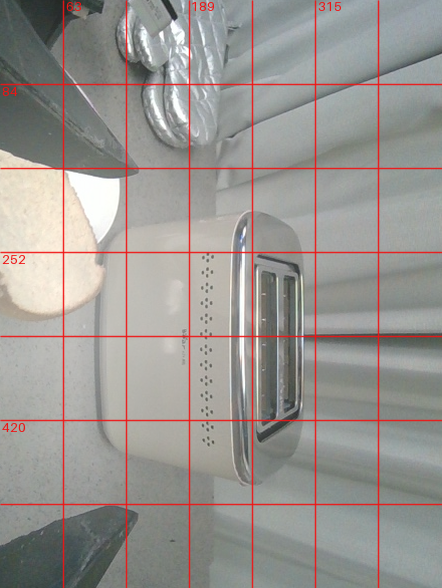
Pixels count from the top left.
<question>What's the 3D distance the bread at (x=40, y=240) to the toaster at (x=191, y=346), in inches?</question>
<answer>about 6.0 inches</answer>
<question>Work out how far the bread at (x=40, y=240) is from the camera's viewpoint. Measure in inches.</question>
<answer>about 11.3 inches</answer>
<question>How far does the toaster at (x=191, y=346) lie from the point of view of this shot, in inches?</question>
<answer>about 14.0 inches</answer>
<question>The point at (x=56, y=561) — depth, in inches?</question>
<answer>about 3.1 inches</answer>
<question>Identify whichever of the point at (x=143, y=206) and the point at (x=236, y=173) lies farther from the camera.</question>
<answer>the point at (x=236, y=173)</answer>
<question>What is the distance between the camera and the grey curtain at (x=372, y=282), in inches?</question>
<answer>about 21.0 inches</answer>
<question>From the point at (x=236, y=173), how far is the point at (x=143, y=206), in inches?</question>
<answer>about 7.9 inches</answer>
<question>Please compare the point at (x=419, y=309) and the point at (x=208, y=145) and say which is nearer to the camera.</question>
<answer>the point at (x=419, y=309)</answer>
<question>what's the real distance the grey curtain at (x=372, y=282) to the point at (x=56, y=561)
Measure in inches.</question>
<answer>about 20.3 inches</answer>
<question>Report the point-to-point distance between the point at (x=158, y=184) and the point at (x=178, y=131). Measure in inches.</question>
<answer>about 2.8 inches</answer>
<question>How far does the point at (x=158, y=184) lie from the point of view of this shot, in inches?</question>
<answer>about 20.8 inches</answer>
